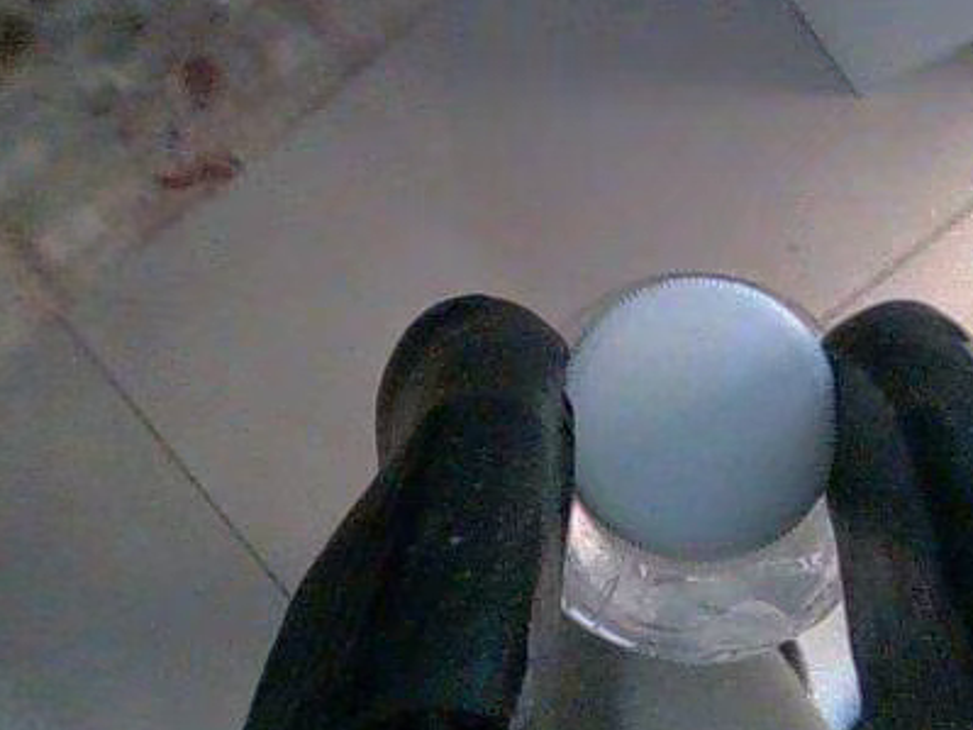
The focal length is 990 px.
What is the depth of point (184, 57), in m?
0.610
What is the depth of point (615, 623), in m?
0.115
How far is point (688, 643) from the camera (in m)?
0.117
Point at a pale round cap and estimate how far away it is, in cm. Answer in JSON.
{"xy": [698, 416], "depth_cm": 9.5}
